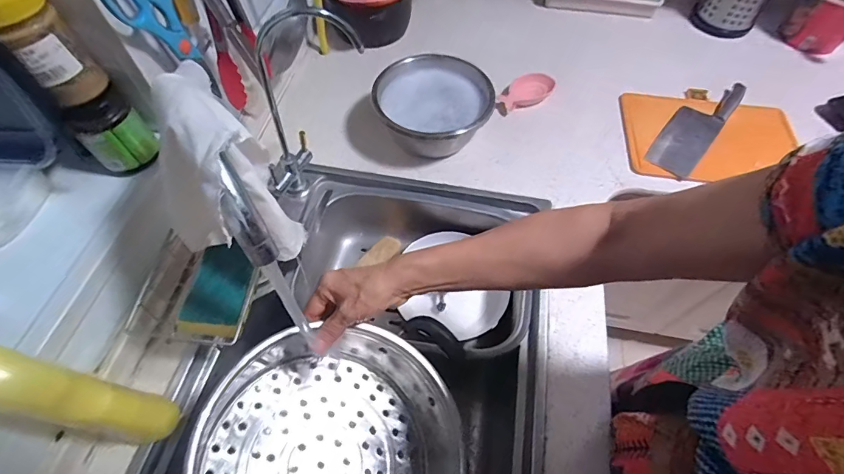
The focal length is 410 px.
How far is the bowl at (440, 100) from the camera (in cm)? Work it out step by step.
Edge pixels: (372, 103), (495, 103)
Real size ~ 20.7 cm
Size in the image = 495 - 372 = 123 px
Distance from the camera = focal length * real size / size in the image = 410 * 20.7 / 123 = 69.0 cm
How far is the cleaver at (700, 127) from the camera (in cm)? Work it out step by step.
Edge pixels: (737, 82), (672, 175)
Real size ~ 20.3 cm
Size in the image = sqrt((737 - 672)**2 + (175 - 82)**2) = 113 px
Distance from the camera = focal length * real size / size in the image = 410 * 20.3 / 113 = 73.7 cm
